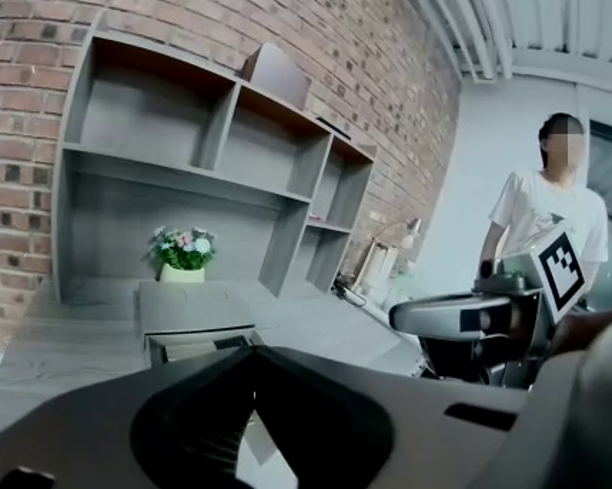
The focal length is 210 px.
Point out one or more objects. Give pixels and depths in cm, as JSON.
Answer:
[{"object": "container ahead", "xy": [194, 310], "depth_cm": 40.9}]

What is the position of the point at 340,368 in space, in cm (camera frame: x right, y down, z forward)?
(1.5, 4.7, 7.8)

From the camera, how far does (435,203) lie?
1849 mm

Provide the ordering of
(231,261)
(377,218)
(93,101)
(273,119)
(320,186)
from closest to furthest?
1. (93,101)
2. (273,119)
3. (231,261)
4. (320,186)
5. (377,218)

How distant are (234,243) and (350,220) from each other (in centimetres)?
44.6

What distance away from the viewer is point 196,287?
494 mm

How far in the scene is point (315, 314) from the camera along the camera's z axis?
2.306ft

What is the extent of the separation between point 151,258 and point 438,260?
7.026 feet

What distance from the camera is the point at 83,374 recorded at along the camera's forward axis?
0.189 m

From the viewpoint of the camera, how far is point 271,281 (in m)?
0.733

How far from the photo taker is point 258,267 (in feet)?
2.535

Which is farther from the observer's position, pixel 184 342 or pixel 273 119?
pixel 273 119

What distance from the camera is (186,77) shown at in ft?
1.164

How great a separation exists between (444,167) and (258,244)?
1837mm

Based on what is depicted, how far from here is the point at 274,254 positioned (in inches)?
28.93

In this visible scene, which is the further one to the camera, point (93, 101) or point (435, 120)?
point (435, 120)

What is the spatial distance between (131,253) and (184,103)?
1.387ft

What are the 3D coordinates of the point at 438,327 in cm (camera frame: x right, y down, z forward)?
(11.0, 6.5, 16.4)
